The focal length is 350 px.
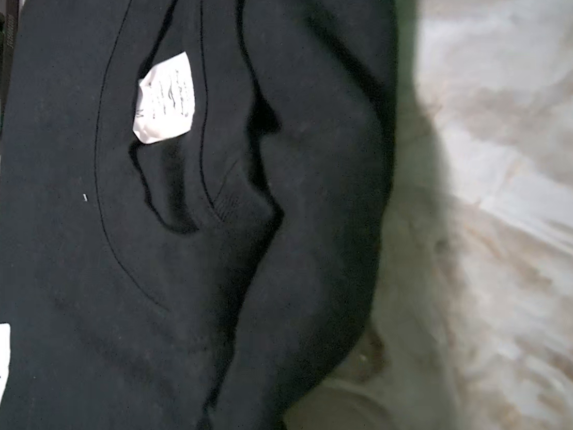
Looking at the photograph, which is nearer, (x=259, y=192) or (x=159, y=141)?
(x=259, y=192)

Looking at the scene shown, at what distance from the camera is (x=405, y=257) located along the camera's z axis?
0.307ft

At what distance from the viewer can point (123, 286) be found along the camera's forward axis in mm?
119

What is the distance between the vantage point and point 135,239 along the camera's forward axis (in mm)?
118

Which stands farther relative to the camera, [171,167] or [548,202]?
[171,167]

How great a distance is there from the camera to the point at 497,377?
8.0 cm

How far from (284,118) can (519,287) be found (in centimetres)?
6.6

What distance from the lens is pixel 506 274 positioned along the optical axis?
0.273ft

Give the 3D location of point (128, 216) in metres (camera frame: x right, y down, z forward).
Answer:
(-0.060, 0.001, 0.123)

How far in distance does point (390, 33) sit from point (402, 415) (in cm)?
9.0

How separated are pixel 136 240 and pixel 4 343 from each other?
125 mm

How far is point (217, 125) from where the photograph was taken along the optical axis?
106mm

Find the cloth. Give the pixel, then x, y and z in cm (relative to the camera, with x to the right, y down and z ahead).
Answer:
(128, 296), at (-5.6, 2.7, 11.6)

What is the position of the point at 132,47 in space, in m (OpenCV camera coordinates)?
(-0.066, -0.066, 0.142)

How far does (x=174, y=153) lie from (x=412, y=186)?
77mm

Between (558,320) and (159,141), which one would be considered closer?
(558,320)

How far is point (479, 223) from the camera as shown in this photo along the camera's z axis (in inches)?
3.45

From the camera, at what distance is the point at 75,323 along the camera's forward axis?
5.22 inches
